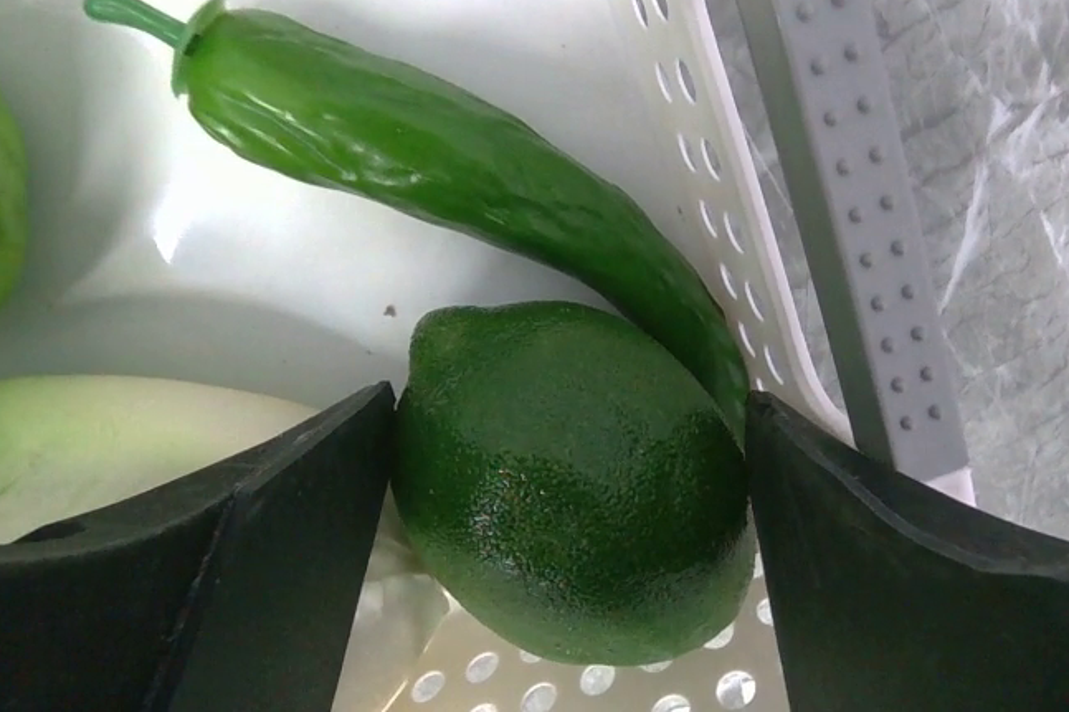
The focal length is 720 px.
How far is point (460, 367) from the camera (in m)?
0.128
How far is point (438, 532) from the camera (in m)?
0.122
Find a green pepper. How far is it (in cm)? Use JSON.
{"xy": [324, 109], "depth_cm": 13.1}
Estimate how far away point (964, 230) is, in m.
0.181
